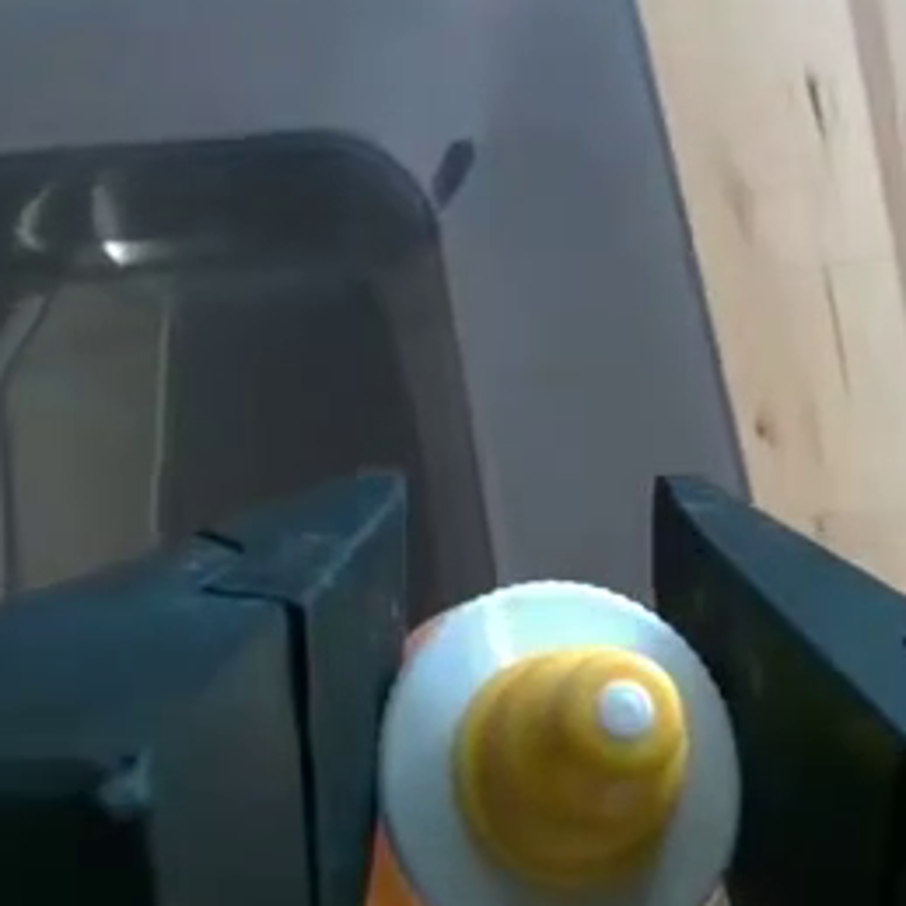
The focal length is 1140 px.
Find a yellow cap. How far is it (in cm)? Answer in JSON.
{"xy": [571, 725], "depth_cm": 7.3}
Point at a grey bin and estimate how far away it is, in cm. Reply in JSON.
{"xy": [19, 250], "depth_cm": 19.5}
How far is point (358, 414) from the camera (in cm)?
19.5
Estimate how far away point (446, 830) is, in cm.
7.6
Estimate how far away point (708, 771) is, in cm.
8.0
